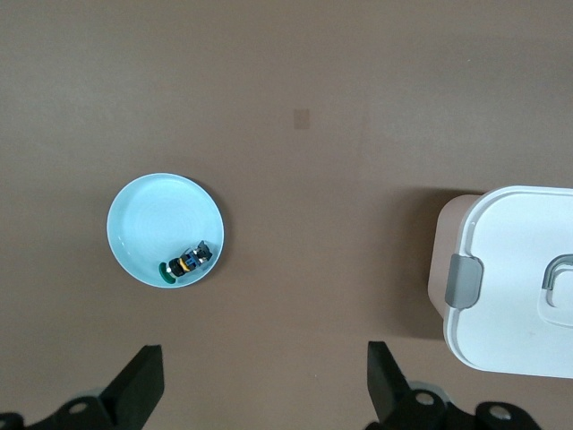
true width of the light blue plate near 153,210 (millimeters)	185
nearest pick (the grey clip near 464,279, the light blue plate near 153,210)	grey clip
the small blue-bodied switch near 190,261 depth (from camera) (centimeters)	53
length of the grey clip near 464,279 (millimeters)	67
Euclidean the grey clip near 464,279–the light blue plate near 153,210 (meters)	0.46
